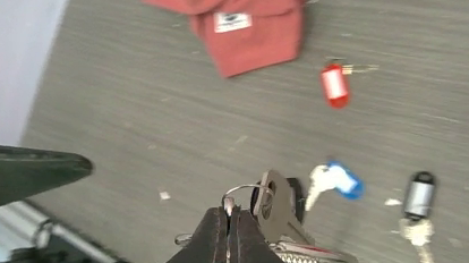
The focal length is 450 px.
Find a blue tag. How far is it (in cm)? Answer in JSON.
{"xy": [348, 184], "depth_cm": 45.1}
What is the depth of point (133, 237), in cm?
58.4
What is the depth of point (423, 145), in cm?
42.3
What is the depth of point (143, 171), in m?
0.591
